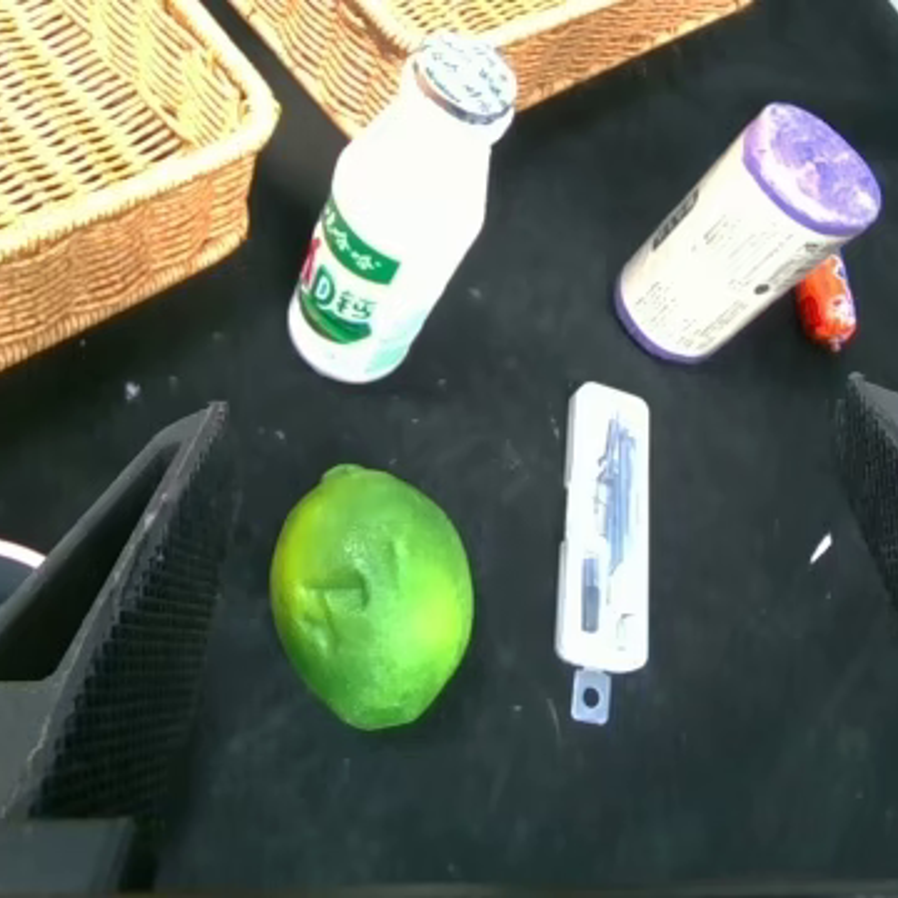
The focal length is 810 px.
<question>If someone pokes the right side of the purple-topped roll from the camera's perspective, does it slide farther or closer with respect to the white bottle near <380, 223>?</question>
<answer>closer</answer>
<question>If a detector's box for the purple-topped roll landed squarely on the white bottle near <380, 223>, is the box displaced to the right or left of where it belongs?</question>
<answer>left</answer>
